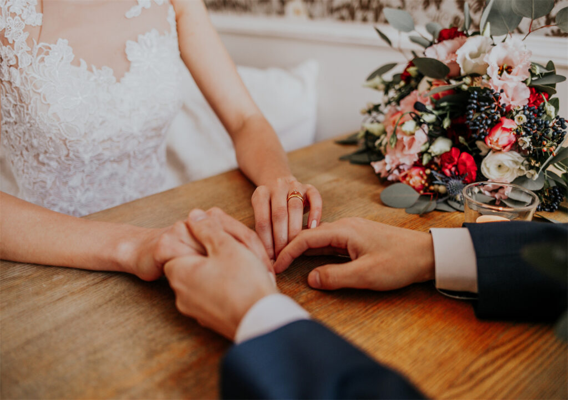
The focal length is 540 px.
> How far would I have to move to get from the white cushion located at [211, 136] to the candle located at [490, 218] in a straight line? Reply in plain English.
Taking depth into account, the white cushion located at [211, 136] and the candle located at [490, 218] are 70.8 cm apart.
> How far away from the viewer does the glass votive holder located at [498, 203] sit? Reply in plain English.
In this image, the depth of the glass votive holder located at [498, 203] is roughly 64.4 cm.
> Find the difference in distance from the camera, the white cushion located at [211, 136] versus the candle located at [490, 218]. Reply in plain English.
Taking the candle located at [490, 218] as the reference, the white cushion located at [211, 136] is farther away by 56.6 cm.
> How far back from the lens is the surface at [87, 238]? Reply in plain English.
The distance from the camera to the surface at [87, 238] is 62.3 cm.
> For my depth test, please say which of the surface at [57, 319] and the surface at [130, 120] is the farther object. Reply in plain English.
Between the surface at [57, 319] and the surface at [130, 120], the object deeper in the scene is the surface at [130, 120].
> does the camera sit more than 30 cm from the surface at [37, 298]
yes
> Next, the distance between the surface at [87, 238] and the glass votive holder located at [498, 203]. Reply in plain English.
The distance from the surface at [87, 238] to the glass votive holder located at [498, 203] is 48.3 cm.
